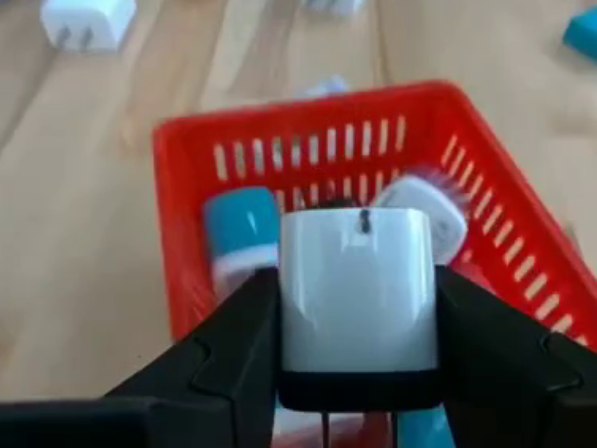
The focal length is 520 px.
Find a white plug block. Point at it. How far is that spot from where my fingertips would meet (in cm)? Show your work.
Where the fingertips would meet: at (366, 295), depth ≈ 10.9 cm
White plug block: at (87, 13), depth ≈ 27.9 cm
Forward = object depth − fingertip depth = 27.9 − 10.9 = 17.0 cm
Right of the fingertips ≈ -13.5 cm
Down from the fingertips ≈ -12.4 cm
Distance = √(forward² + right² + down²) = √(17.0² + (-13.5)² + (-12.4)²) = 25.0 cm
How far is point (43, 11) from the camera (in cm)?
27.9
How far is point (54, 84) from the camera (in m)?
0.276
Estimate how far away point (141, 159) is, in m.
0.244
